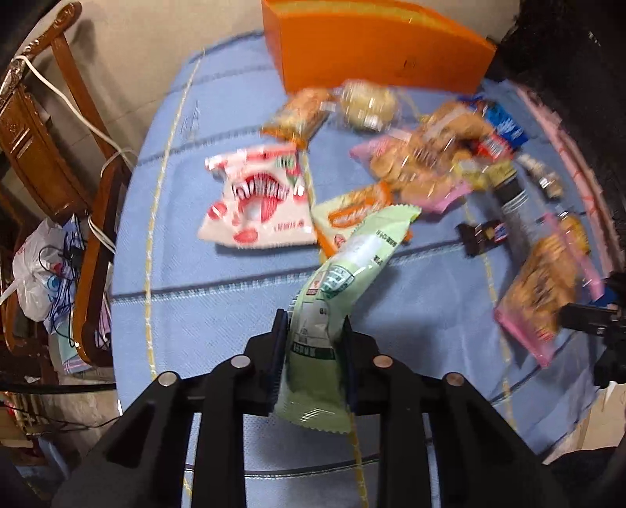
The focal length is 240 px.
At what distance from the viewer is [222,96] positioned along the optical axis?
257 millimetres

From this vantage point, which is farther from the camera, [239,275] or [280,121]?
[280,121]

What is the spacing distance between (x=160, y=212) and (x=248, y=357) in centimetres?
19.2

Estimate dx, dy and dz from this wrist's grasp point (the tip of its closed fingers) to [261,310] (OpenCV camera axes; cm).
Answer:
(-3.6, 0.4, 4.4)

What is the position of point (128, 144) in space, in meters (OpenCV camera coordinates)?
(-0.524, -0.326, 0.486)

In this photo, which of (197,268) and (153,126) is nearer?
(197,268)

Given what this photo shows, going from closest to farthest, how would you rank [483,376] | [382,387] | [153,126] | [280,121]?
[382,387] → [483,376] → [280,121] → [153,126]

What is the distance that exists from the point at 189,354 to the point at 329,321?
13.8 cm

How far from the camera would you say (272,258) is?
0.614ft

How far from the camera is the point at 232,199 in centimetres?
17.1

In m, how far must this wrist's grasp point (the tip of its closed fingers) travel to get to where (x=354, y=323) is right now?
0.05

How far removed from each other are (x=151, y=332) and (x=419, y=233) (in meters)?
0.25

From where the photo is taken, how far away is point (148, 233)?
19.4cm

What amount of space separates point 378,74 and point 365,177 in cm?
17.4

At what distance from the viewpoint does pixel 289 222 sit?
0.578 feet

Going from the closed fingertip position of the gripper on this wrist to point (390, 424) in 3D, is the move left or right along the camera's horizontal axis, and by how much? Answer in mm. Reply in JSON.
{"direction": "right", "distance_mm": 22}

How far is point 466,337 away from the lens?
0.539 ft

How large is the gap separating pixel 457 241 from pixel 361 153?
123 mm

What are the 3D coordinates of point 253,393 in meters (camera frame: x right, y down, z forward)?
(-0.018, 0.044, 0.067)

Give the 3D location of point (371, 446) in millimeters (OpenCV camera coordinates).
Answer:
(47, 146, 139)

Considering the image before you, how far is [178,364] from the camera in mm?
158

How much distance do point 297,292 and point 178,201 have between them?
0.475 feet

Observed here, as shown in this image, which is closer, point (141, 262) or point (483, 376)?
point (483, 376)

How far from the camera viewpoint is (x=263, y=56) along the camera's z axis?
11.60 inches

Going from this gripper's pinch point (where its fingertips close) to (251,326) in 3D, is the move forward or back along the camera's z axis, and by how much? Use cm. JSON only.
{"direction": "forward", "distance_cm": 4.0}

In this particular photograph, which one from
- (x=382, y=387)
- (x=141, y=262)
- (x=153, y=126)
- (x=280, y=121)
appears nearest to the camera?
(x=382, y=387)

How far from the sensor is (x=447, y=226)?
196 mm
